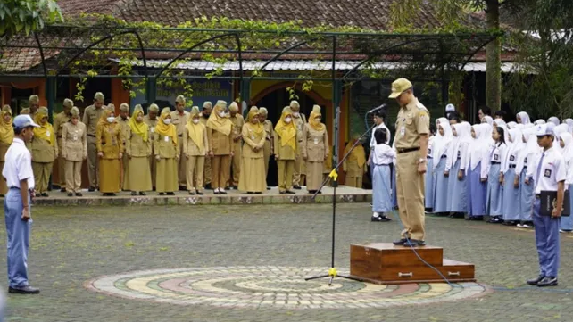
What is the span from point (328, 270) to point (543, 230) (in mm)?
2547

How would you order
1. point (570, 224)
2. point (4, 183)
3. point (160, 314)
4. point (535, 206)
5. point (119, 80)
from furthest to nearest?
point (119, 80), point (4, 183), point (570, 224), point (535, 206), point (160, 314)

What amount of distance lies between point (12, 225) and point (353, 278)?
3666 mm

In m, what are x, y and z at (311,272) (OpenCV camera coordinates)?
(0.29, 1.28, 11.90)

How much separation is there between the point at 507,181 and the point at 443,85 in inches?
269

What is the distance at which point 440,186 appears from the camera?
21.6 metres

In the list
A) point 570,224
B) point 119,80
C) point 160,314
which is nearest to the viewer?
point 160,314

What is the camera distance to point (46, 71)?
23.8 meters

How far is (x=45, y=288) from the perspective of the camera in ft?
33.9

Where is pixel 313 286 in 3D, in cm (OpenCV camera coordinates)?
(28, 130, 1071)

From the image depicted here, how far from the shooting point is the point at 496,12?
1074 inches

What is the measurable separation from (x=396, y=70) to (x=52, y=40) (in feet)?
28.0

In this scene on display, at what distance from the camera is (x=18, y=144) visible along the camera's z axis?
1004 centimetres

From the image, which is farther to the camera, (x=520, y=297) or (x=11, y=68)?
(x=11, y=68)

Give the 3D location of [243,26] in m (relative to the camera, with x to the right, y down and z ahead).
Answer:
(-0.99, -3.08, 23.73)

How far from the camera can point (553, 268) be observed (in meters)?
10.9

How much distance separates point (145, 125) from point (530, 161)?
8988 millimetres

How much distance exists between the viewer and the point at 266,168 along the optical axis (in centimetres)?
2535

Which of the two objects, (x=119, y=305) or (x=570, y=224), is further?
(x=570, y=224)

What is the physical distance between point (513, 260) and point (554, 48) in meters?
11.4

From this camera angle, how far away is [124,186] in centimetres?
2365

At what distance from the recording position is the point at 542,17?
22383mm
